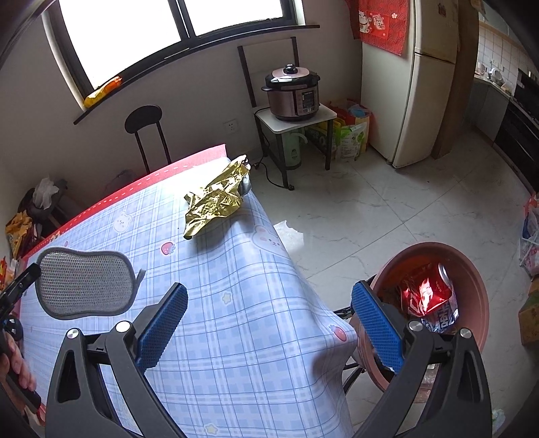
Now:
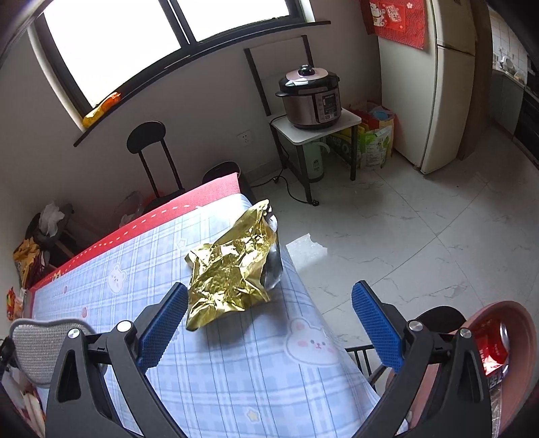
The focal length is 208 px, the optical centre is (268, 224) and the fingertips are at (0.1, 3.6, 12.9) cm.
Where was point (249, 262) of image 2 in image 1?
[230, 188]
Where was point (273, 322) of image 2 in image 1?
[244, 225]
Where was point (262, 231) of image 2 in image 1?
[241, 172]
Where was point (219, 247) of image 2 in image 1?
[210, 186]
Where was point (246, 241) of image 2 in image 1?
[229, 179]
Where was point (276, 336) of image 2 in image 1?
[246, 232]
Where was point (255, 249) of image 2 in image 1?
[235, 181]
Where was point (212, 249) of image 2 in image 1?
[205, 189]
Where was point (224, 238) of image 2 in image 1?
[214, 181]
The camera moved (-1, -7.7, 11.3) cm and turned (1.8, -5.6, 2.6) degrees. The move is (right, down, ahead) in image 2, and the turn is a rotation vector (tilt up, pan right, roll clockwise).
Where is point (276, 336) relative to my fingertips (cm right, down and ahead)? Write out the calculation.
Match in image 1: (246, 232)
Lens distortion: too large to triangulate
Depth ≈ 16.5 cm
Right of the camera ≈ 0.7 cm
Down from the camera ≈ 9.9 cm
Offset = (right, down, depth) - fingertips = (0.7, 9.9, 16.5) - (0.1, 3.6, 12.9) = (0.6, 6.3, 3.6) cm
Would the fingertips close on that exact spot? no
